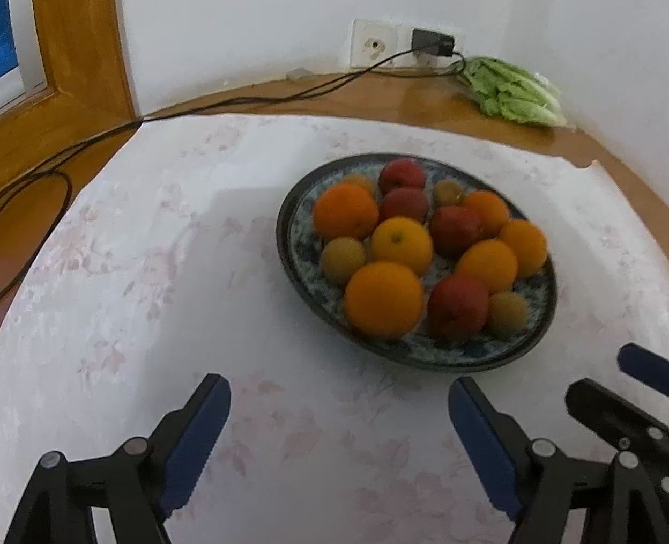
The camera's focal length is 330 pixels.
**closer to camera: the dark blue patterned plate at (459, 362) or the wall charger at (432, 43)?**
dark blue patterned plate

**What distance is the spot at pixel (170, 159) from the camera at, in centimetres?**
25.8

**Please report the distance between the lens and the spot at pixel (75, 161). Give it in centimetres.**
27.6

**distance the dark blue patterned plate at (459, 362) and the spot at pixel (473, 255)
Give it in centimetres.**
5.8

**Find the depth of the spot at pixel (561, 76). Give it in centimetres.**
48.2

